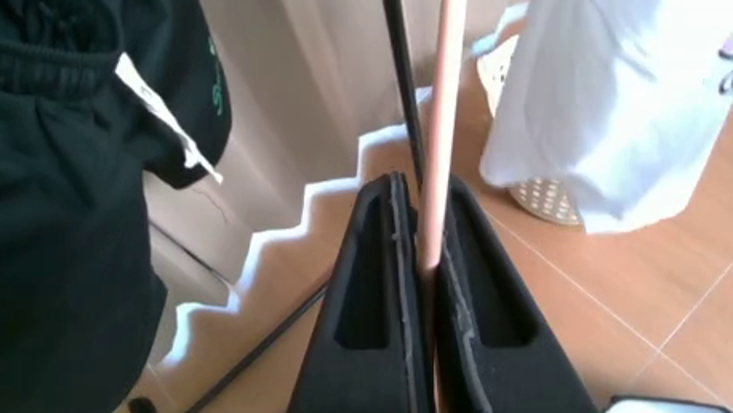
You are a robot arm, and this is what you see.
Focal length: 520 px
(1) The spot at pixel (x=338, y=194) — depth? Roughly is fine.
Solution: Estimated at 136 cm.
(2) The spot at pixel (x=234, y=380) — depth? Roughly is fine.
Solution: Estimated at 118 cm.
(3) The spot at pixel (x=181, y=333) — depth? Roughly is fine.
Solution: Estimated at 125 cm.
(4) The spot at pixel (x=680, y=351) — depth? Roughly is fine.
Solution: Estimated at 106 cm.
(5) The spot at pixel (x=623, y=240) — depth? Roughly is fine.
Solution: Estimated at 118 cm.
